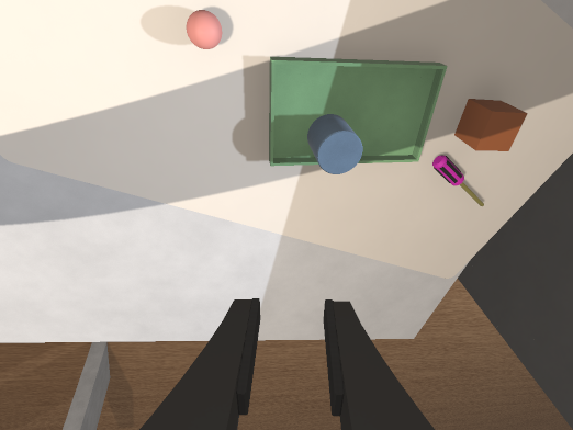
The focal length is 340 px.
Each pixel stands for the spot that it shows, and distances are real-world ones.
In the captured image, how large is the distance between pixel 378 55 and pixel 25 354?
1.709 metres

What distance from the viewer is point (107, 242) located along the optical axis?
0.390 m

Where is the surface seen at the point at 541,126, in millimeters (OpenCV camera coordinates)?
(304, -105, 387)

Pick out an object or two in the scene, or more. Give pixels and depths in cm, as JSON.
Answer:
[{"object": "block", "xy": [490, 125], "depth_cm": 32.8}, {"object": "cylinder", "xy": [334, 144], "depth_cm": 30.7}, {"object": "screwdriver", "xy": [452, 174], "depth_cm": 38.6}, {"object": "tray", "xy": [358, 98], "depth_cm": 33.2}, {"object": "ball", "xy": [204, 30], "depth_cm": 25.9}]

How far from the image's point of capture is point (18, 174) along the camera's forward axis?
1.085ft

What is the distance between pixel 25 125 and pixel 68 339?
307 mm

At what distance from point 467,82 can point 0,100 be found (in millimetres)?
428

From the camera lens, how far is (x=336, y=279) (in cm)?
48.7

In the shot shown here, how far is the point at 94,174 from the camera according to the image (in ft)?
1.120

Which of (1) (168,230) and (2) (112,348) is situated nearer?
(1) (168,230)

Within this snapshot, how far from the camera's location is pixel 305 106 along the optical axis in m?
0.329

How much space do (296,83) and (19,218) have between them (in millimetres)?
312

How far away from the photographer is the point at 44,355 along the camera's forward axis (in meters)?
1.410

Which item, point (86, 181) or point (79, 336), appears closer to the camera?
point (86, 181)

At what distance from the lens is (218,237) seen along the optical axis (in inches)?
16.14

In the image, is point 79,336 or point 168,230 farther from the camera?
point 79,336

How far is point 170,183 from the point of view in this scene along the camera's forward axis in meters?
0.359

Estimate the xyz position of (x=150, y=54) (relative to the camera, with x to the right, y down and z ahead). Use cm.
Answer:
(-11.2, -13.4, 28.8)
